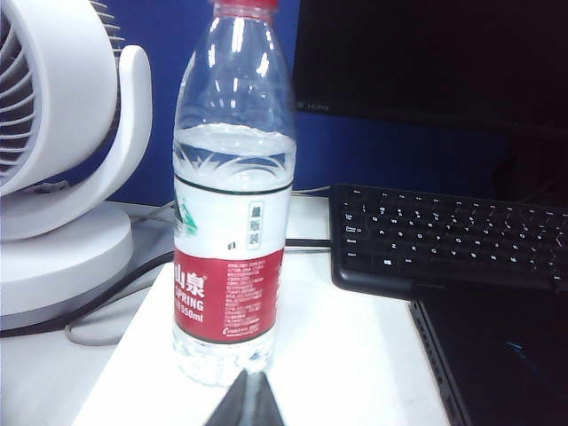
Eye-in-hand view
Between the spot at [158, 292] and the spot at [505, 82], the more distant from the lens is the spot at [505, 82].
From the lens, the spot at [331, 329] is about 0.305 metres away.
Taking depth into account, the spot at [412, 43] and the spot at [505, 82] are 0.099 metres apart.
The spot at [36, 247] lies at roughly 0.355 metres from the camera.
Checking the spot at [97, 104] against the spot at [412, 43], the one with less depth is the spot at [97, 104].
The distance from the camera to the spot at [77, 196] is 0.368 metres.
